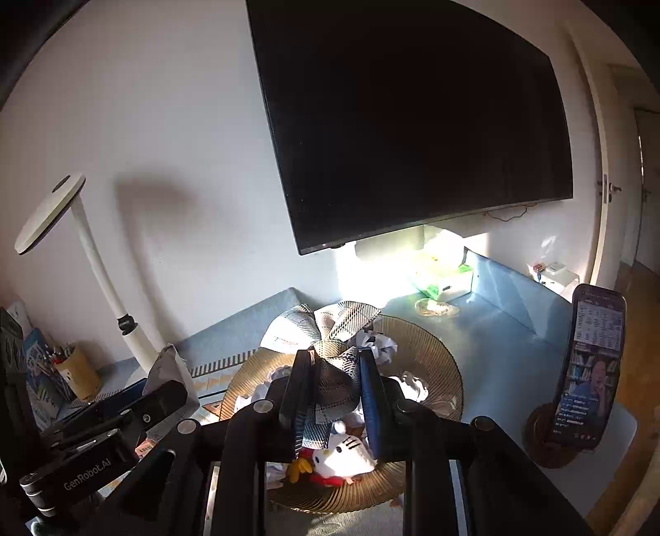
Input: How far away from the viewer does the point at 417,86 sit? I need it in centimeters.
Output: 31 cm
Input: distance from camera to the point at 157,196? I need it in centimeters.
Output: 36 cm
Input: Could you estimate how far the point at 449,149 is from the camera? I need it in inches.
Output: 15 in
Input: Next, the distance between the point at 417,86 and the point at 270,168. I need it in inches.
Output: 12 in
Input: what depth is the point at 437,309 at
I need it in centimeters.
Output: 45 cm
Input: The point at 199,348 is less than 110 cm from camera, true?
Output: yes
